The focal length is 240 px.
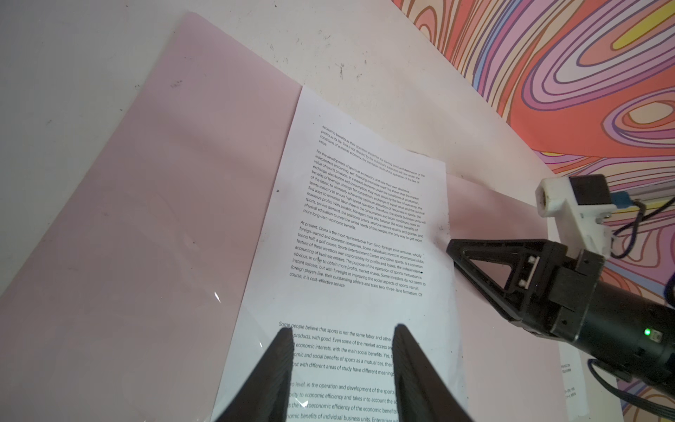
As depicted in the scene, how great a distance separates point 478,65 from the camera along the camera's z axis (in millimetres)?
484

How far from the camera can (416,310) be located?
0.264 metres

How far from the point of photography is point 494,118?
0.501 metres

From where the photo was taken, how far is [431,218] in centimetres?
31.4

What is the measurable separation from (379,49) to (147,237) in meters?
0.357

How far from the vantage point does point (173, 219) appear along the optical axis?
0.171m

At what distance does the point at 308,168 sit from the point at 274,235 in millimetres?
72

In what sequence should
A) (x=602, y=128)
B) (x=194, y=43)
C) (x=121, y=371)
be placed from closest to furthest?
(x=121, y=371), (x=194, y=43), (x=602, y=128)

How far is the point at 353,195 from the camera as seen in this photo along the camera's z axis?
0.258 metres

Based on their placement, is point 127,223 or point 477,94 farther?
point 477,94

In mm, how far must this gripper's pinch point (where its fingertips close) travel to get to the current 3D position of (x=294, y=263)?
120

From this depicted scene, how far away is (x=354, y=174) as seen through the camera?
0.871ft

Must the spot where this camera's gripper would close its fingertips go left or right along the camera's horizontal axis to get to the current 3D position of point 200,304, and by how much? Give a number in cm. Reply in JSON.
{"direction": "left", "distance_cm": 9.8}

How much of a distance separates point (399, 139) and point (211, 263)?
0.859 feet

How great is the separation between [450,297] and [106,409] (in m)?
0.318

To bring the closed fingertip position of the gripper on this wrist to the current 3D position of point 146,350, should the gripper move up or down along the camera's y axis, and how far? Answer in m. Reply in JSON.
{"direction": "down", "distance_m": 0.033}

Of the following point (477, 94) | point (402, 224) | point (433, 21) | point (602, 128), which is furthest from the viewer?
point (602, 128)

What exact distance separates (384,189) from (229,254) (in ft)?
0.591

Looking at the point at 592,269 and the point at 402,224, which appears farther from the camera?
the point at 402,224

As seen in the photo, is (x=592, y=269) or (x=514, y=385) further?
(x=514, y=385)

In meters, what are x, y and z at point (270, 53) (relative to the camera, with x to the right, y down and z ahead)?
(-0.073, -0.150, 0.247)

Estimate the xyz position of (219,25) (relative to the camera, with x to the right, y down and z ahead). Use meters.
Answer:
(-0.115, -0.162, 0.224)

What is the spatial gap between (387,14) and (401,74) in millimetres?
105

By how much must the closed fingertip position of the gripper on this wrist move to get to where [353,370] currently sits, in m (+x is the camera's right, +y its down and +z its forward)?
(0.013, 0.087, 0.118)

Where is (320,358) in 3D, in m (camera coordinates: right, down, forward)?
(-0.016, 0.120, 0.200)

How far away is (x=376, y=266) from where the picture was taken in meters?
0.251

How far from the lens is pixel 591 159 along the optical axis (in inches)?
23.49
